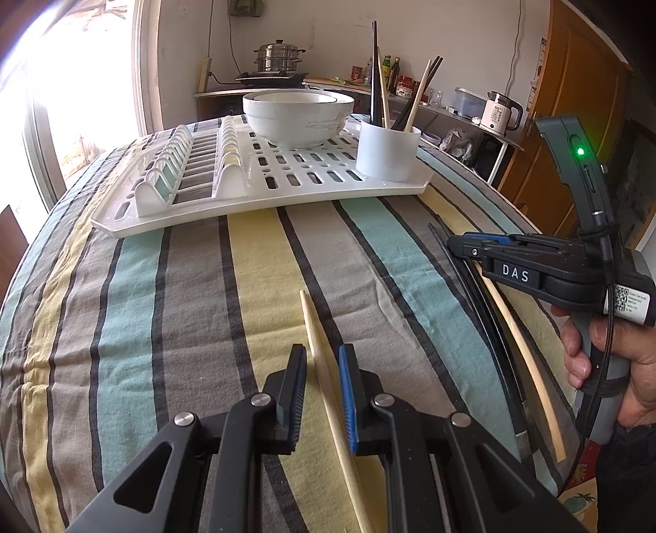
> The white dish rack tray at (287, 197) is it farther from camera than pixel (271, 310)?
Yes.
> Depth estimate for the striped tablecloth at (185, 307), please.
14.0 centimetres.
> Of the two, the white utensil cup at (388, 151) and the light wooden chopstick at (318, 349), which one is farther back?
The white utensil cup.
> How far off is the striped tablecloth at (185, 307) from the light wooden chopstick at (318, 349)?
8.7 centimetres.
> What is the depth value of pixel (292, 357)?
11.0 centimetres.
> Looking at this photo, what's the depth of pixel (402, 227)?
21.8 centimetres.
> At what distance from the camera does pixel (182, 304) appear?
14.1 centimetres.
> is pixel (136, 216) closer than 10 centimetres to the camera
No.
